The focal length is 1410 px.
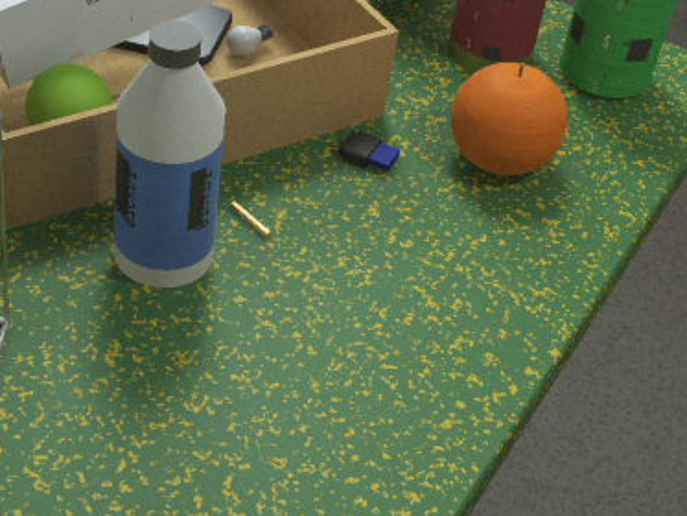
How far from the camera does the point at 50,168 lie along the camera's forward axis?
891mm

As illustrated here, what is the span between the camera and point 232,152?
3.208ft

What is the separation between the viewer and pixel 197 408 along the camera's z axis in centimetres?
81.7

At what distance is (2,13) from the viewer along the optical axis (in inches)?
35.24

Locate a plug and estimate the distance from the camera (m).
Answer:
(367,152), 0.992 m

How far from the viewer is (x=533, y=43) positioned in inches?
43.13

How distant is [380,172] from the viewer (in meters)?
0.99
